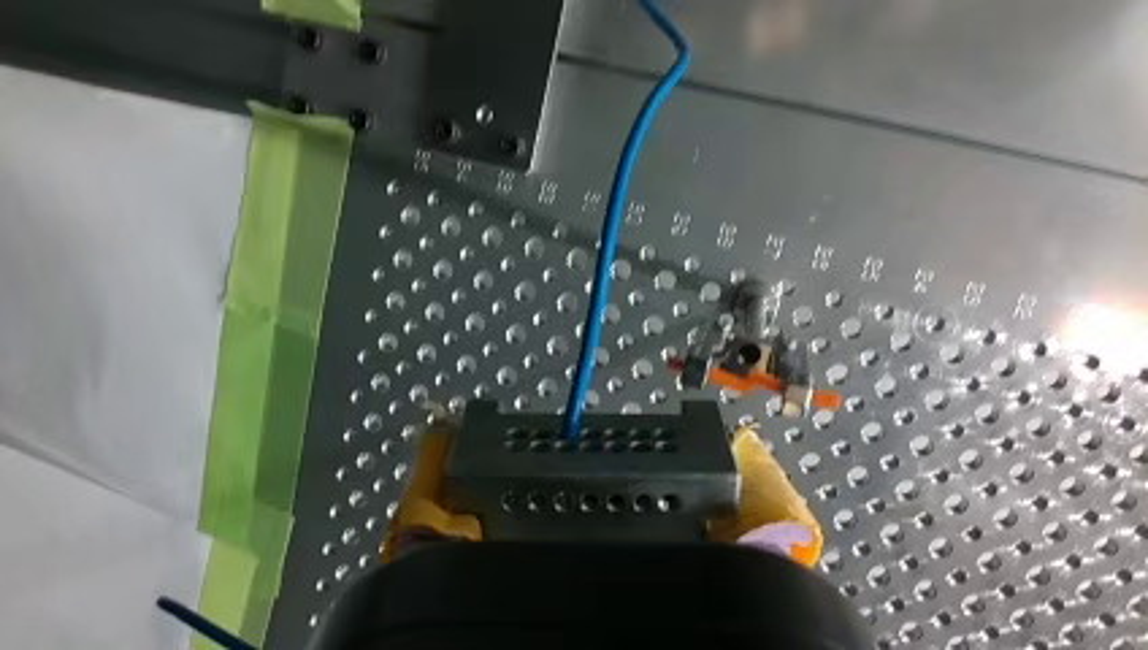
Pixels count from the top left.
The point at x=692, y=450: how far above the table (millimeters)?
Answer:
235 millimetres
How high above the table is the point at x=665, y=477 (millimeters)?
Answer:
241 millimetres
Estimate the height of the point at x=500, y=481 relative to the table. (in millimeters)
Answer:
245 millimetres
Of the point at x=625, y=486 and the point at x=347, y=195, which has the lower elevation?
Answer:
the point at x=347, y=195
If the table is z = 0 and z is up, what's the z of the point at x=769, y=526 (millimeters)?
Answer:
241 millimetres
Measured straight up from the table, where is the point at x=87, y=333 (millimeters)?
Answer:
0 millimetres
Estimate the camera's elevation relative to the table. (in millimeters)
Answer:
351 millimetres
